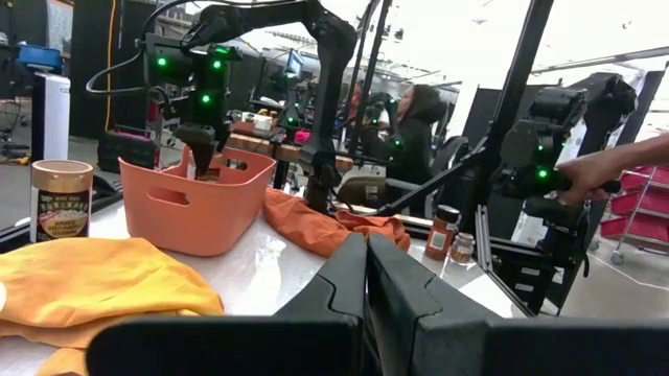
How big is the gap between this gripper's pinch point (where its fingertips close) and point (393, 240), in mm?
516

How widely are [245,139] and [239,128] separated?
24.7cm

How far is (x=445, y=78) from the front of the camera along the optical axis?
14.735ft

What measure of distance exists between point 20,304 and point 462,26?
16.286 feet

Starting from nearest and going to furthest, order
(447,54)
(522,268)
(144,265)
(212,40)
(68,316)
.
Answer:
1. (68,316)
2. (144,265)
3. (212,40)
4. (522,268)
5. (447,54)

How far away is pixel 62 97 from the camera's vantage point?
1909mm

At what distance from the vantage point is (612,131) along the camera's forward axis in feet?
2.462

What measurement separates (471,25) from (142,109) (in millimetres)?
4086

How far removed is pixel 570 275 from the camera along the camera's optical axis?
0.845 m

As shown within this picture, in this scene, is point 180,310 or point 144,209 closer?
point 180,310

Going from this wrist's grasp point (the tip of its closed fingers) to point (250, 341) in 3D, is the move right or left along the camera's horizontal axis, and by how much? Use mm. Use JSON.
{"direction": "left", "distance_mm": 19}

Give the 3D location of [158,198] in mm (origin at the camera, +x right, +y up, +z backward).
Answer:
(-242, -11, -457)

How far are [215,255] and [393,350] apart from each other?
473mm

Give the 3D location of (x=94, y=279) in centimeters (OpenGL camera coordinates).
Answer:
(-25.1, -9.1, -34.7)

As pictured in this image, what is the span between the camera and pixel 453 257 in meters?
0.696

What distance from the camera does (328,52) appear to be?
0.663m

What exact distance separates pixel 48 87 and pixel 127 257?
208.3cm

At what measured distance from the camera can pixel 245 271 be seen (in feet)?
1.605

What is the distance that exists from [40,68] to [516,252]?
4957 millimetres

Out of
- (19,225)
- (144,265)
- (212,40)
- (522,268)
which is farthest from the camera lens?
(522,268)

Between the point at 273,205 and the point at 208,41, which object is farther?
the point at 273,205

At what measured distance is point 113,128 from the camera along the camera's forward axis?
363.2 cm

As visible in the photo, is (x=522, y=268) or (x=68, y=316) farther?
(x=522, y=268)

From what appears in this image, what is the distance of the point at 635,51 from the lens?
3.516 m

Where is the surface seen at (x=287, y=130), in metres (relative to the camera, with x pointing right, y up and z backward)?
(-0.288, 0.361, -1.999)

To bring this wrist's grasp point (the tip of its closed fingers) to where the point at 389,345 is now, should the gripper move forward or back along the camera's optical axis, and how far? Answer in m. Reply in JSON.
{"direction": "back", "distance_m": 0.032}

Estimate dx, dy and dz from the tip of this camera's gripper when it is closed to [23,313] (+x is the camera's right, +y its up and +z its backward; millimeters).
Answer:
(-281, -87, -181)
